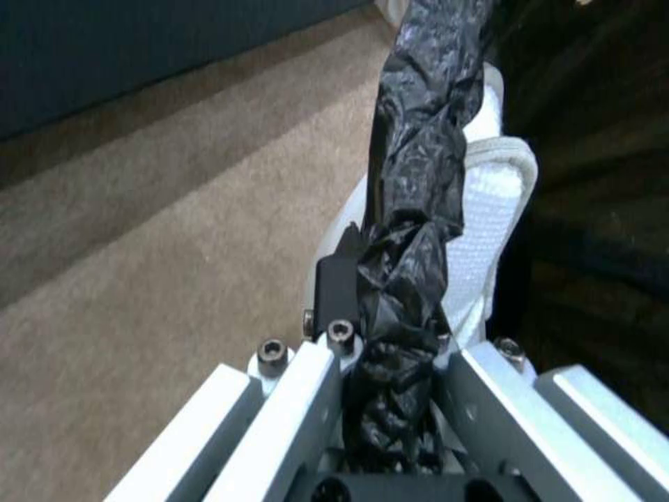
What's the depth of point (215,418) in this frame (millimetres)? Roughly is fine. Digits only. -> 70
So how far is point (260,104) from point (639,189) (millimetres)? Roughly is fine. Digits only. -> 597
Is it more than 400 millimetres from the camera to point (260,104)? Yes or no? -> yes
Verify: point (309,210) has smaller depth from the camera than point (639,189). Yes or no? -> no
